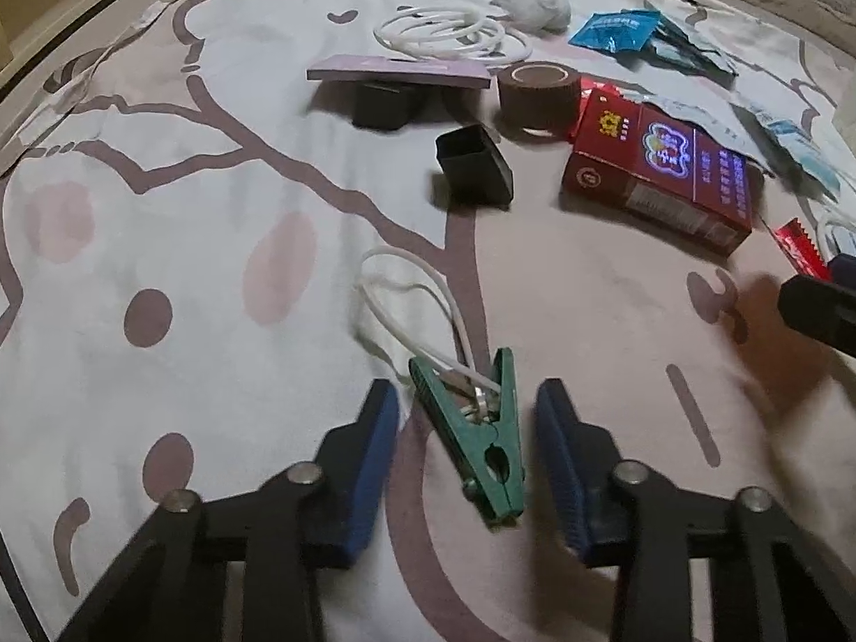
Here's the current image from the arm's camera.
### If you read the image row by row starting at the top edge, which of the green clothes peg or the brown tape roll comes up first?
A) the green clothes peg B) the brown tape roll
B

### With y growing downward, would a filter keeping objects whose y is smaller than the y of the purple card at column 398, row 72 keep the green clothes peg?
A) yes B) no
B

### Sorting the purple card at column 398, row 72 and the brown tape roll by pixel x in descending order, which comes first, the purple card at column 398, row 72 or the brown tape roll?
A) the brown tape roll B) the purple card
A

### If you tore the picture into two strips with a vertical tear separating the purple card at column 398, row 72 from the brown tape roll, which strip would the brown tape roll be on, the right or left strip?
A) left B) right
B

### In a camera frame with z pointing forward, is the z-offset from the green clothes peg to the purple card at column 398, row 72 positive or negative?
A) positive B) negative
A

